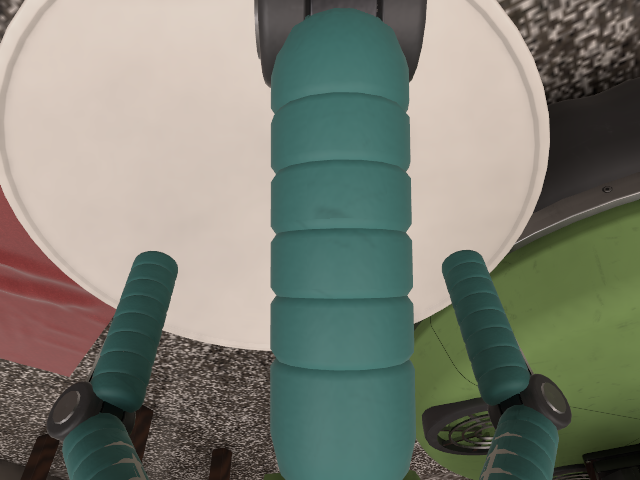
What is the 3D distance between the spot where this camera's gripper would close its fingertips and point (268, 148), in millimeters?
99

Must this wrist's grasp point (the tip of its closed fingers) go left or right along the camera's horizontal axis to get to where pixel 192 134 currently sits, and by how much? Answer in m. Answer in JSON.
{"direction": "left", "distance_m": 0.058}

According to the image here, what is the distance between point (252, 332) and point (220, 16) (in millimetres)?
222

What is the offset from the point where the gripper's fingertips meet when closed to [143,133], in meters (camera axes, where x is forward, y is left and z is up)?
(0.083, 0.081, 0.036)

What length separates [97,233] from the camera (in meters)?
0.259

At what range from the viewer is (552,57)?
439 millimetres

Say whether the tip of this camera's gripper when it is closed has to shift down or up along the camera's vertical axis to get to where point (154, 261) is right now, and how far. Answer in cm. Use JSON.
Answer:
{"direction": "down", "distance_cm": 2.0}

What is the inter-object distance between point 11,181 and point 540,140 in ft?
0.863

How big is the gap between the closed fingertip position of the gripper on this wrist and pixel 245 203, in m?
0.122

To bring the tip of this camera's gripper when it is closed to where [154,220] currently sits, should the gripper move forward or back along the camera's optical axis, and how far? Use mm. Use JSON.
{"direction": "forward", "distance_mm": 123}

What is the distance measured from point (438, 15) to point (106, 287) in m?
0.247

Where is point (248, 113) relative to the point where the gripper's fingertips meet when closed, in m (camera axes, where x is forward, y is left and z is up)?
(0.077, 0.031, 0.044)

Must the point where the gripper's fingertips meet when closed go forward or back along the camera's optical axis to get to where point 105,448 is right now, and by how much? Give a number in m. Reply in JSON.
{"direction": "back", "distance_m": 0.031}

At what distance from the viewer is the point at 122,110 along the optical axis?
205 millimetres

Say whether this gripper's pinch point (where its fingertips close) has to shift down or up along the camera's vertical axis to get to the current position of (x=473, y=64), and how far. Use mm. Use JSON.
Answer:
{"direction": "up", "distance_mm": 61}

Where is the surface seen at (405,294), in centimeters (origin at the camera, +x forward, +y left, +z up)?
(4.2, -0.8, -0.5)

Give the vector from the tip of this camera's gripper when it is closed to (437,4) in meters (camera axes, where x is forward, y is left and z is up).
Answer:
(0.046, -0.047, 0.078)

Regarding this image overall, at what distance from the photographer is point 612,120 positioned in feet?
1.274

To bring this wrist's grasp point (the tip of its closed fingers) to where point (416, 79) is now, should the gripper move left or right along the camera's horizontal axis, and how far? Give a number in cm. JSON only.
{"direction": "right", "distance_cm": 4.4}

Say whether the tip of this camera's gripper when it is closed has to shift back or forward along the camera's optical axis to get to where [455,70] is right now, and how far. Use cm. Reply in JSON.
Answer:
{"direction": "forward", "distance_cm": 6.5}
